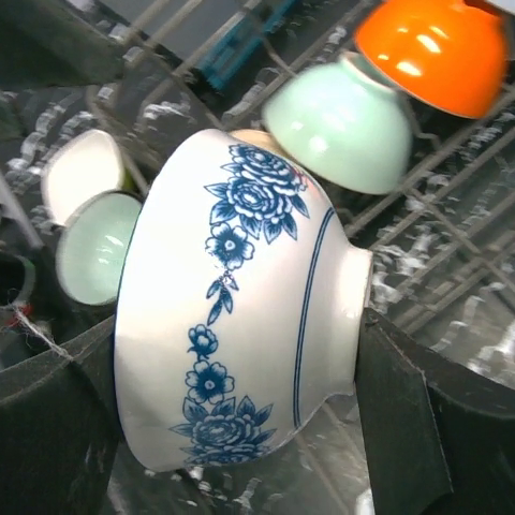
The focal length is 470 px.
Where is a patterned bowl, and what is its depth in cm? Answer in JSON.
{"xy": [243, 292], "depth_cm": 11.6}
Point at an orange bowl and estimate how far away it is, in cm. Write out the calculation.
Location: (432, 43)
Edge pixels: (366, 59), (506, 59)
Apparent size = 506 - 366 = 140 px
Real size ≈ 9.7 cm
Distance = focal length · real size / apparent size = 470 · 9.7 / 140 = 32.6 cm
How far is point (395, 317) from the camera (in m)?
0.389
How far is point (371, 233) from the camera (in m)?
0.415
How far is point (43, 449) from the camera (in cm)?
7.9
